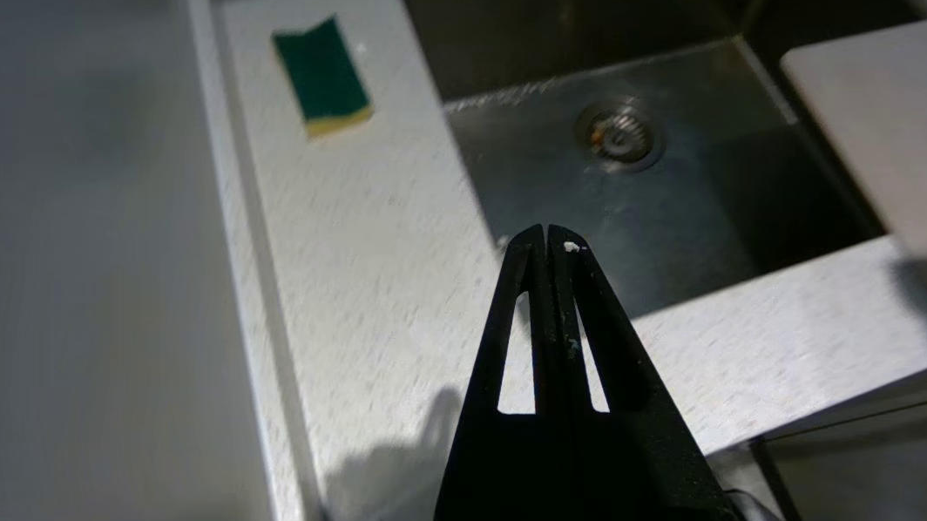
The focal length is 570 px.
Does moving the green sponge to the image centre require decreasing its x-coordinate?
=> No.
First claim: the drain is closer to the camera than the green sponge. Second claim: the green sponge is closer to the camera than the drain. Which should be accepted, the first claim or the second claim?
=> The second claim.
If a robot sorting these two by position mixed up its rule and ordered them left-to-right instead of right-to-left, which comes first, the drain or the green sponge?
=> The green sponge.
